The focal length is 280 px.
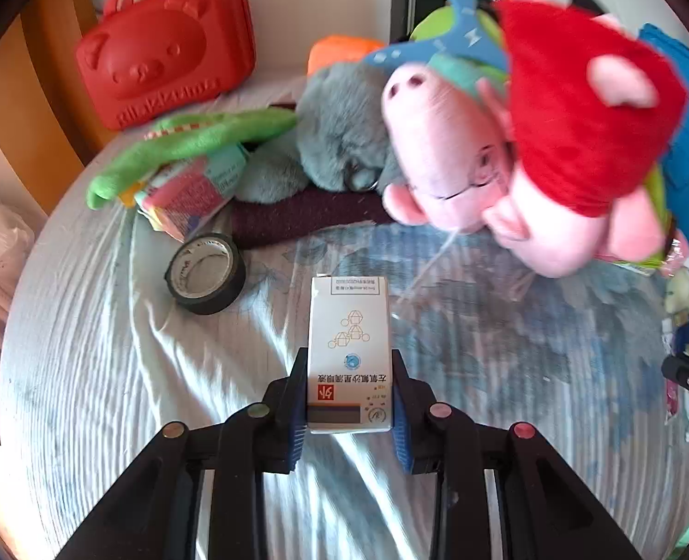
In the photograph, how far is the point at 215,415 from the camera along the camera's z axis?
0.368ft

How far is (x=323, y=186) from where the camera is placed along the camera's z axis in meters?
0.175

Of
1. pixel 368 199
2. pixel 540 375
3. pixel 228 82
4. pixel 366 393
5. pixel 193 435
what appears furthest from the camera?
pixel 228 82

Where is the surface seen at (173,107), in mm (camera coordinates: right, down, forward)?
(-275, -279, 333)

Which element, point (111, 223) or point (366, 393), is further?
point (111, 223)

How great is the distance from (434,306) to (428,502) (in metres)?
0.096

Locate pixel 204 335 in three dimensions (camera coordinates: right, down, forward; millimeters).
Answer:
(-73, 29, 134)

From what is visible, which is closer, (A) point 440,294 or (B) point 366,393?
(B) point 366,393

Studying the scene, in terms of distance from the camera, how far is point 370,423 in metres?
0.086

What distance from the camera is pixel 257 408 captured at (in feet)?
0.235

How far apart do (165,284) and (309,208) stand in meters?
0.102

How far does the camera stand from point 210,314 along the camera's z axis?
0.462 feet

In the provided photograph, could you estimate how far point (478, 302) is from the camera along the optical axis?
139 millimetres

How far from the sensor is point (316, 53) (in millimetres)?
260

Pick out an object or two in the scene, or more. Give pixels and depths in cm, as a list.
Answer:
- box (348, 342): 9.8 cm

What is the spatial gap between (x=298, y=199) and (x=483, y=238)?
0.393ft

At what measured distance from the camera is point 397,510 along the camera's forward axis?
0.090 metres

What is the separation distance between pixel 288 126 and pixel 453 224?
0.127 meters
